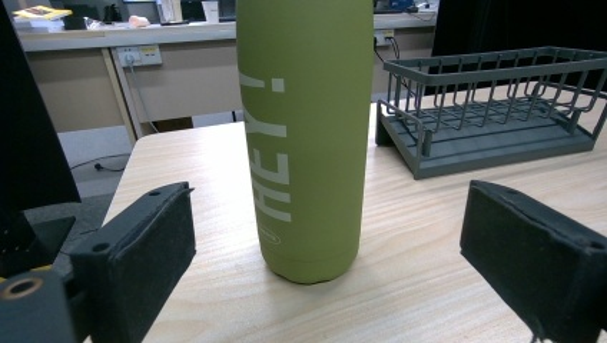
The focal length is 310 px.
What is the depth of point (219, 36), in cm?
141.0
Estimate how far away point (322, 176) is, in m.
0.163
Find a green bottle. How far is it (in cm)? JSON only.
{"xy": [308, 135], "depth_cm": 15.0}
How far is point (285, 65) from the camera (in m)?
0.135
